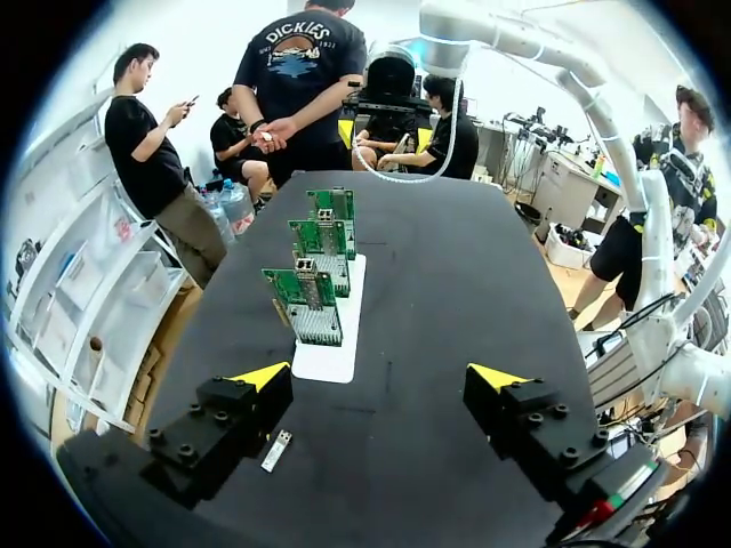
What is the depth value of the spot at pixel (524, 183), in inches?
78.7 in.

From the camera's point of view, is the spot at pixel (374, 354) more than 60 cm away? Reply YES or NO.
NO.

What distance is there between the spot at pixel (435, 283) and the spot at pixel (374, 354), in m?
0.162 m.

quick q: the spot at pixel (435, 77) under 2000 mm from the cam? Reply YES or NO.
YES.

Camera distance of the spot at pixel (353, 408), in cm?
25.5 cm.

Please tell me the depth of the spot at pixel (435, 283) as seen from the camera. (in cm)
39.2 cm.

